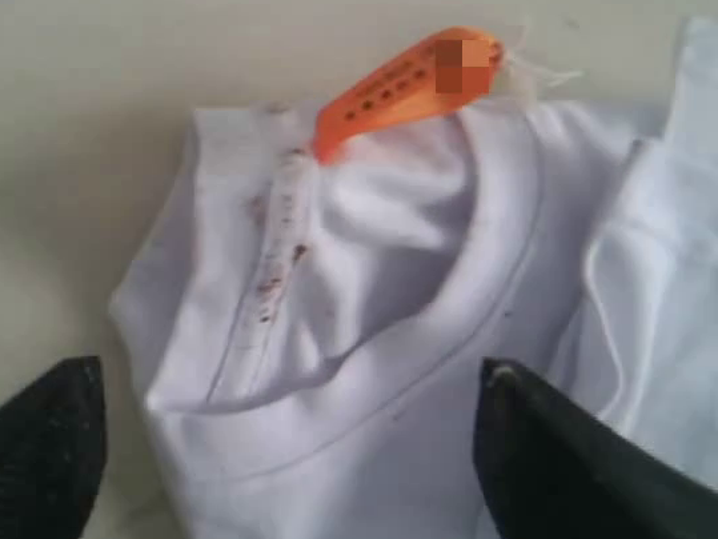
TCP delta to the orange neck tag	Right by 2.7 centimeters / up by 4.9 centimeters / forward by 5.2 centimeters.
